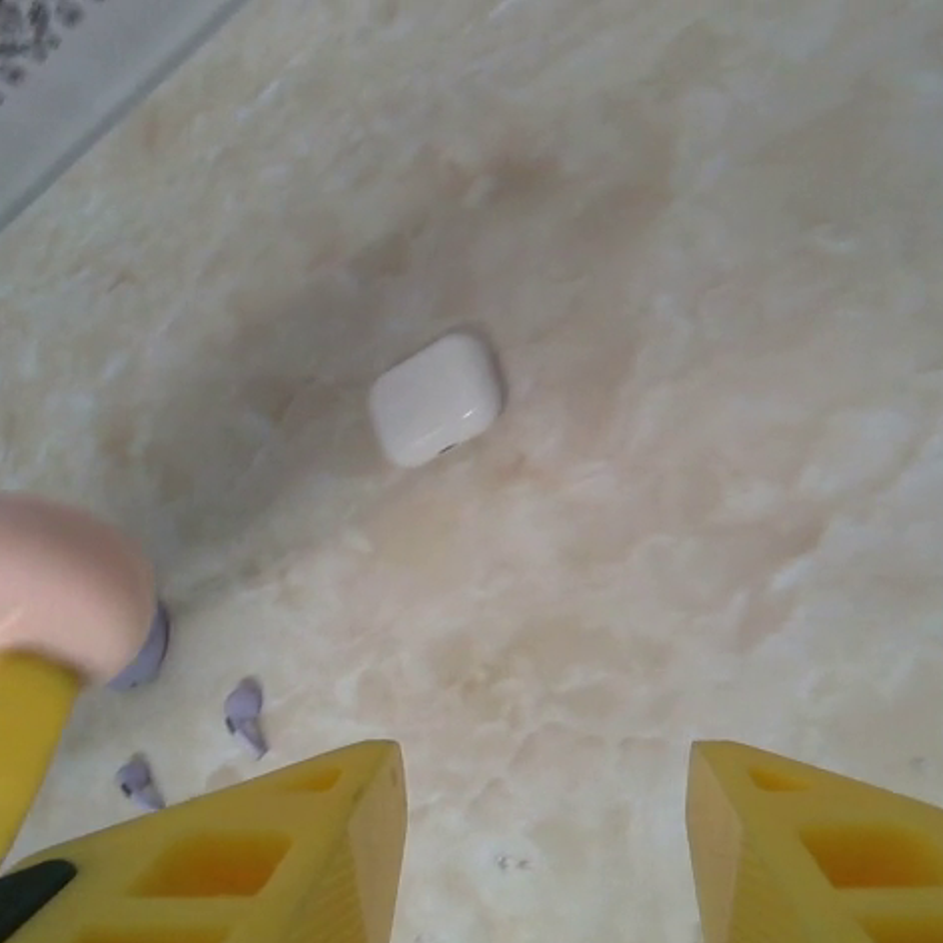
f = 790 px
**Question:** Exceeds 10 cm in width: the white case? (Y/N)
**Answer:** N

